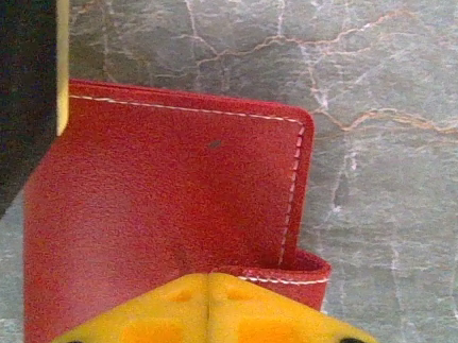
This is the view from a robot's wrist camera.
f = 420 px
Straight-line range from the fingertips to the card holder near (172, 194): 1.1 inches.
